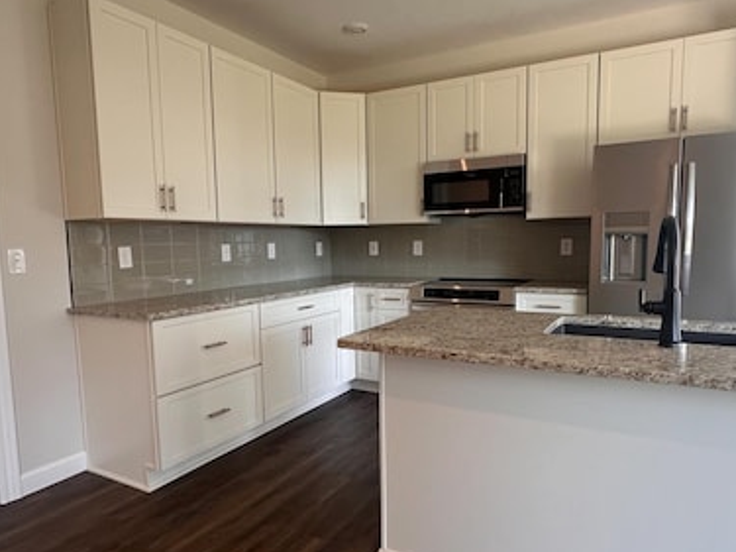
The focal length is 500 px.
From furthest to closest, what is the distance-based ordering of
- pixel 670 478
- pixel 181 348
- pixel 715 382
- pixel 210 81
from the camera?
pixel 210 81
pixel 181 348
pixel 670 478
pixel 715 382

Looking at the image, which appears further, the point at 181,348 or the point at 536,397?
the point at 181,348

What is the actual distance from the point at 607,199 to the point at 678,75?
0.90 metres

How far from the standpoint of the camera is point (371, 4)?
322cm

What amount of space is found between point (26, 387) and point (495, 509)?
2.26 m

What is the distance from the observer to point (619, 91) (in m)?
3.21

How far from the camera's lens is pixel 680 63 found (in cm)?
305

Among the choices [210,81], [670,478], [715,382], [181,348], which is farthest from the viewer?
[210,81]

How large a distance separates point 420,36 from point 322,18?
78 centimetres

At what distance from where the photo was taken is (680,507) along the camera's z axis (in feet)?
4.75

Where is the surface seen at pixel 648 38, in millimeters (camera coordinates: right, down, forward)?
(1880, -1577, 3389)

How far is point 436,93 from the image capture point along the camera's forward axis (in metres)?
3.85

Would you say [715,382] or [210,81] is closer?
[715,382]

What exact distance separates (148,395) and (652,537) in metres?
2.19

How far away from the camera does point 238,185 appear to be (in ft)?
10.7

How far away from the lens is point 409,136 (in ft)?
13.1

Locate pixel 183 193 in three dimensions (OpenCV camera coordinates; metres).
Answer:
(-1.05, -0.46, 2.86)

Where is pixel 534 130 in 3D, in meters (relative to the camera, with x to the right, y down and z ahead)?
(1.16, -1.00, 3.50)

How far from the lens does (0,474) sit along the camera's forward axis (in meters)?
2.33

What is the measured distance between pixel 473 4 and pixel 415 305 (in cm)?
204

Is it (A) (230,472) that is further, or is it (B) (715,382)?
(A) (230,472)

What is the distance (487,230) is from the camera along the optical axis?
406 cm

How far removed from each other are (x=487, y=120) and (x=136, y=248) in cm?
255
